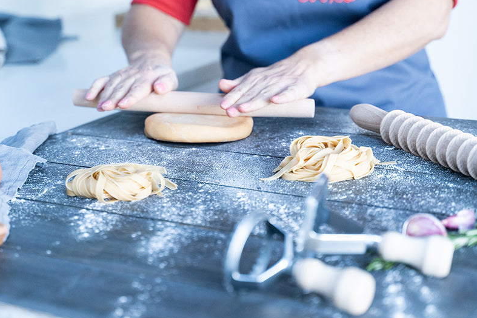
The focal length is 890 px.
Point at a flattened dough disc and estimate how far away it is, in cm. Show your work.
Position in the image: (196, 128)
Edge pixels: (145, 127), (252, 129)
Size in pixels = √((252 − 145)² + (129 − 127)²) = 107 px
Actual size ≈ 15.2 cm
Depth = focal length × actual size / size in pixels = 890 × 15.2 / 107 = 126.4 cm
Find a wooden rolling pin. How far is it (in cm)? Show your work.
Position in the image: (201, 104)
Edge pixels: (72, 99), (314, 110)
Size in pixels = √((314 − 72)² + (110 − 99)²) = 242 px
Actual size ≈ 35.4 cm
Depth = focal length × actual size / size in pixels = 890 × 35.4 / 242 = 130.2 cm
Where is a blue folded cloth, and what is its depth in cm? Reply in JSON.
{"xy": [27, 36], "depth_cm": 195.8}
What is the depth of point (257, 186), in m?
1.103
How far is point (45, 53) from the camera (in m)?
1.946
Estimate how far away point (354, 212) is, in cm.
103.3
